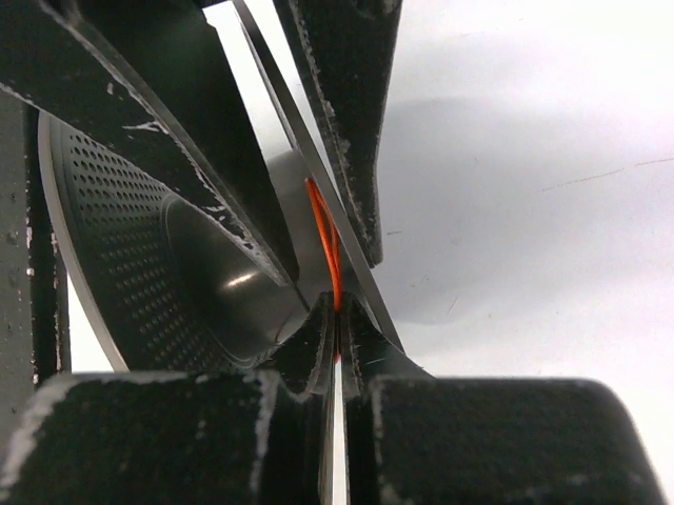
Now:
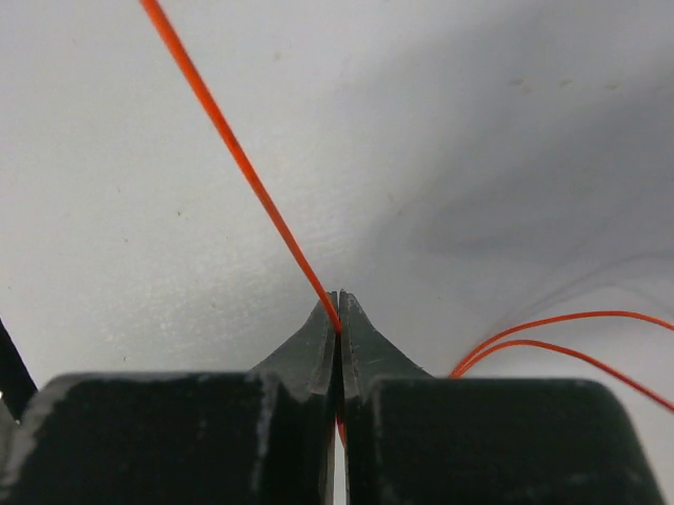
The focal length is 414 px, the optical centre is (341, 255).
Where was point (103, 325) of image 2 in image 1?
out of view
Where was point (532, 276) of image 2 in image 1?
out of view
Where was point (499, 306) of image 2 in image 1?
out of view
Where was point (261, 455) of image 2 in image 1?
on the gripper
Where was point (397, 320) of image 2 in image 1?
out of view
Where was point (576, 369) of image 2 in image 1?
out of view
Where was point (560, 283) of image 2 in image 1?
out of view
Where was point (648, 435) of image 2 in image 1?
out of view
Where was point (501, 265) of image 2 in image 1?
out of view
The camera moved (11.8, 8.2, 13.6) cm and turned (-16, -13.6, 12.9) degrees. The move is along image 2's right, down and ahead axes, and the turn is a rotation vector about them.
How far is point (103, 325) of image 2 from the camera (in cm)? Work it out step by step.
In image 1: out of view, so can't triangulate
Estimated depth ≈ 21.7 cm
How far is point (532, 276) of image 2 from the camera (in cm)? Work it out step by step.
In image 1: out of view, so can't triangulate
Estimated depth ≈ 16.6 cm
